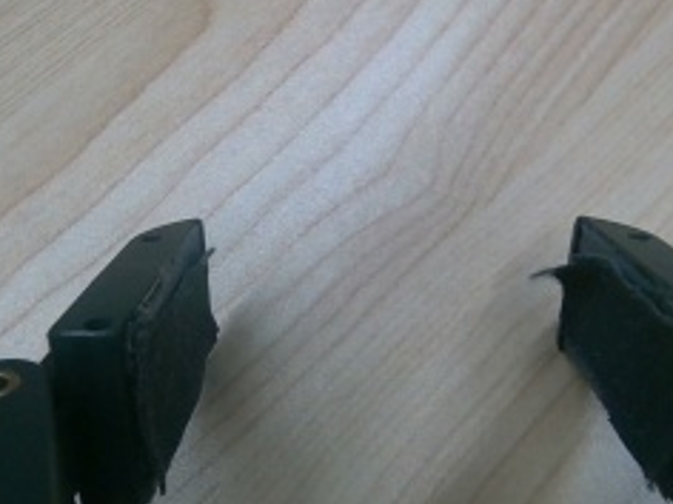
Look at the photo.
- Relative to the spot at [252, 425], how far back does the spot at [155, 21] sit, in centimeters? A rough figure will do. Number only.
= 4
- Hey, which is nearer the camera, the spot at [651, 103] or the spot at [526, 499]?
= spot at [526, 499]
- Estimate how far from the lens the spot at [198, 32] is. (Unit: centimeters) A rough figure will do. Number only.
= 14
- Is distance camera to the spot at [89, 18] smaller than 9.3 cm? Reply YES or NO.
= NO
- Report the depth value at the spot at [138, 414]. (Unit: centimeters) A rough figure will do. Number only.
= 7
